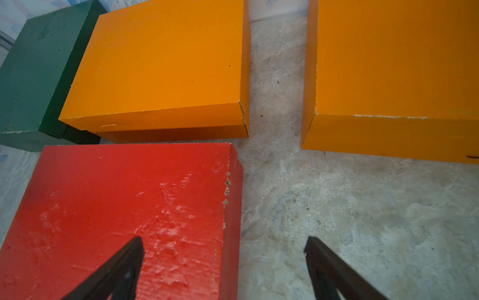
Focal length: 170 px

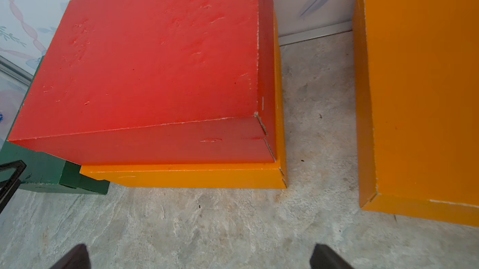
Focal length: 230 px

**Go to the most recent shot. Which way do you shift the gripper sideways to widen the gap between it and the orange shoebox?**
left

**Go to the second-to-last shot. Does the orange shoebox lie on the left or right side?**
left

